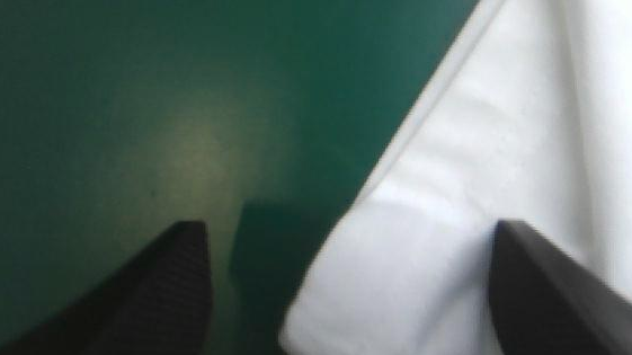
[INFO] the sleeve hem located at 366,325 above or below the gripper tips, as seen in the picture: below
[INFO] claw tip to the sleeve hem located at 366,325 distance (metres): 0.016
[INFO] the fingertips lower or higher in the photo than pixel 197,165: lower
